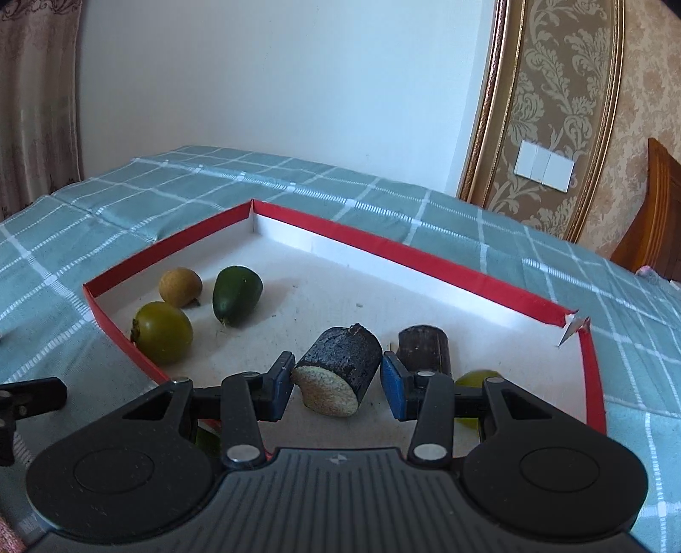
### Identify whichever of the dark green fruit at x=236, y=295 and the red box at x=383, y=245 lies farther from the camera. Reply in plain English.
the red box

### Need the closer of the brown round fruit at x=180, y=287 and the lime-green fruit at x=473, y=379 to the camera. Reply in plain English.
The lime-green fruit is the nearer one.

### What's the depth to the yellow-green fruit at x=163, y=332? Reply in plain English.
Roughly 150 millimetres.

